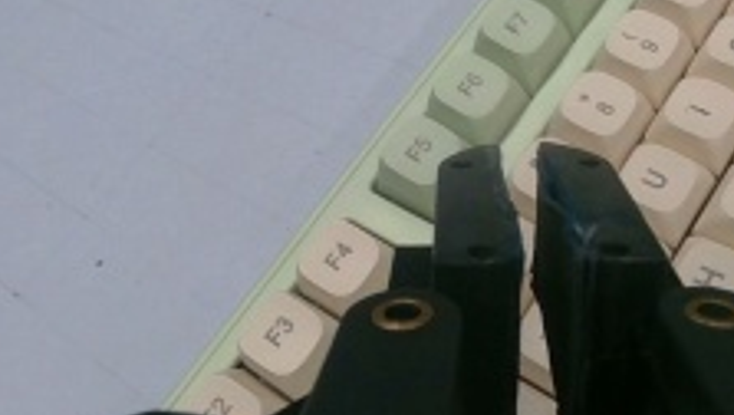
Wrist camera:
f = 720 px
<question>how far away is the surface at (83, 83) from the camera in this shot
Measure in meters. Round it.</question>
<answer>0.27 meters</answer>
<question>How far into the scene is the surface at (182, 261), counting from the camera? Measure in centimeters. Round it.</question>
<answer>21 centimeters</answer>
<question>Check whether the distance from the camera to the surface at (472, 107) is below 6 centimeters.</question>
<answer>nope</answer>
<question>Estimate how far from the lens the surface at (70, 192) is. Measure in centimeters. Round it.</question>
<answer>25 centimeters</answer>
